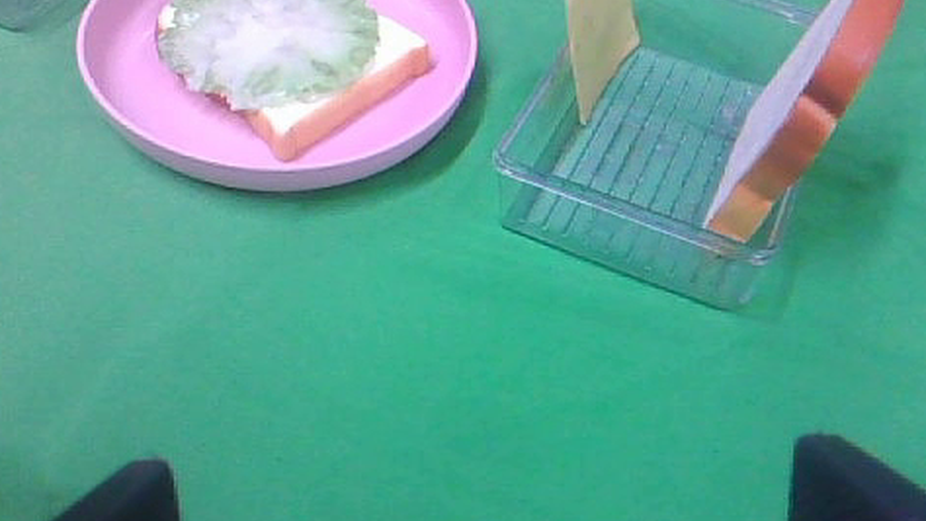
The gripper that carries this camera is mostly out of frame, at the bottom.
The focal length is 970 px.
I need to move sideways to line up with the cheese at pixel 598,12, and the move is 7.6 cm right.
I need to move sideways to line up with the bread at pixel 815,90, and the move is 14.4 cm right.
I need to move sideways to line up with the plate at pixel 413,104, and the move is 2.2 cm left.
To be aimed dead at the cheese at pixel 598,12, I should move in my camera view up.
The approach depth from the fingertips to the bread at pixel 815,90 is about 28.9 cm.
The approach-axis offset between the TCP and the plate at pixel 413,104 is 41.3 cm.
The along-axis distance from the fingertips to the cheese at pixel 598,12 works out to 42.6 cm.
